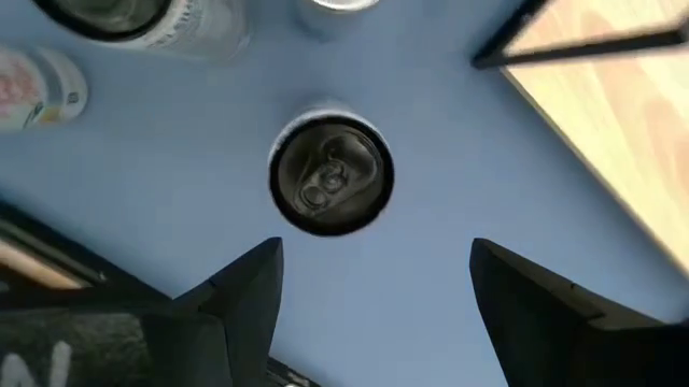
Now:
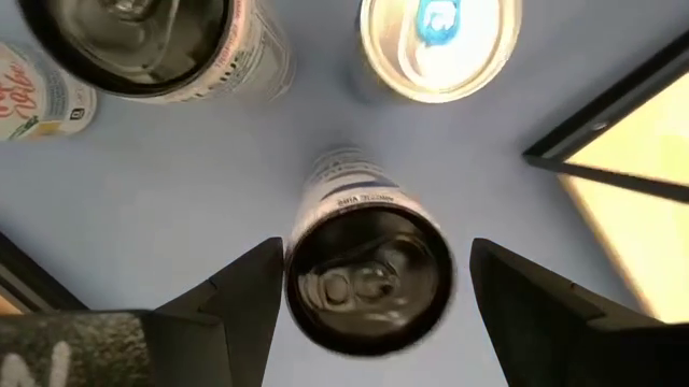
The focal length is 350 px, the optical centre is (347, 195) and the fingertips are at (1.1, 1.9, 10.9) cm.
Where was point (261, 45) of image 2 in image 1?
out of view
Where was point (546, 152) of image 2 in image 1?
[492, 51]
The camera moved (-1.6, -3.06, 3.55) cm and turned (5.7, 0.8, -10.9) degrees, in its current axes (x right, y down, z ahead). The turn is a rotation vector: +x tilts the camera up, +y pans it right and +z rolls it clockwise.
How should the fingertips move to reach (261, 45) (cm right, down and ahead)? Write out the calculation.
Match in image 1: out of view, so can't triangulate
Depth ≈ 12.4 cm
Right of the camera = (x - centre x) · depth / focal length = (261 - 347) · 12.4 / 350 = -3.0 cm
Down from the camera = (y - centre y) · depth / focal length = (45 - 195) · 12.4 / 350 = -5.3 cm
Offset = (right, down, depth) - fingertips = (-3.0, -5.3, 12.4) - (1.1, 1.9, 10.9) = (-4.1, -7.2, 1.5) cm
Between the fingers? no
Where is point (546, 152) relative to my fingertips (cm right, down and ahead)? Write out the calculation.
Match in image 1: (492, 51)
Lens distortion: small
Without the rotation = (492, 51) rotated by (-5.7, -0.8, 10.9) degrees = (502, 119)
Disparity in x = 502 - 546 = -44 px
Pixels from centre = 502 - 347 = 155 px
Depth = (focal length · move right - pixels from centre · move ahead) / disparity = (350 · (-1.6) - 155 · 3.55) / (-44) = (-560 - 550.25) / (-44) = -1110.25 / (-44) = 25.2 cm
Right of the camera ≈ 14.5 cm
Down from the camera ≈ -3.2 cm
Offset = (right, down, depth) - fingertips = (14.5, -3.2, 25.2) - (1.1, 1.9, 10.9) = (13.4, -5.1, 14.3) cm
Between the fingers? no
